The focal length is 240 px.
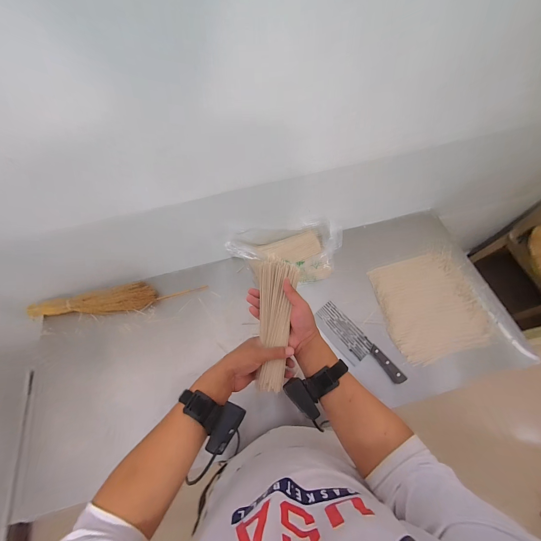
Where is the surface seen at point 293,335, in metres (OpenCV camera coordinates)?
(0.044, 0.124, 0.467)

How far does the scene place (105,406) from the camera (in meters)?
0.705

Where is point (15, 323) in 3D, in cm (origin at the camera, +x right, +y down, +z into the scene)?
(-115.1, 23.8, 110.0)

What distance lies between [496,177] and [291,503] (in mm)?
1656

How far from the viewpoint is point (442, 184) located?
1.473m

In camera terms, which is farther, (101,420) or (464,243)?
(464,243)

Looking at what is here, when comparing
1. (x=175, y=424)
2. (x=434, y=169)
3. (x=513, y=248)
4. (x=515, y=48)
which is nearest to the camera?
(x=175, y=424)

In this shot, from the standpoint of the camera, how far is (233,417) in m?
0.377

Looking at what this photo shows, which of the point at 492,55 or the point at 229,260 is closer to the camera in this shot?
the point at 229,260

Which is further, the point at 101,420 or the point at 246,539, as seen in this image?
the point at 101,420

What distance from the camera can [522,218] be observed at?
1.239 meters

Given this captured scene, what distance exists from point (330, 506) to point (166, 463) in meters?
0.222

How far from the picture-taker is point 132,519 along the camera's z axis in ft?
0.949

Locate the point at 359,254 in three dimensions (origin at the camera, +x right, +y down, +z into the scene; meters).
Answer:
(0.384, -0.071, 1.057)

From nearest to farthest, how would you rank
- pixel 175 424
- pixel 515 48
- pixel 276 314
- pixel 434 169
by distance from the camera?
pixel 175 424 < pixel 276 314 < pixel 515 48 < pixel 434 169

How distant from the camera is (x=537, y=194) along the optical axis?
45.06 inches

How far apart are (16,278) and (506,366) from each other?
2.510 m

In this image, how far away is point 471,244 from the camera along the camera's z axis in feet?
5.026

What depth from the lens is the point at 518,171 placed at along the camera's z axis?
1.153 meters

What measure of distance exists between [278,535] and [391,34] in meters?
1.528

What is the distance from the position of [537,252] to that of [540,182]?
0.319 metres

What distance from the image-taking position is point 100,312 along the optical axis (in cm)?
82.0

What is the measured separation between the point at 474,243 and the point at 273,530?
1.816 metres
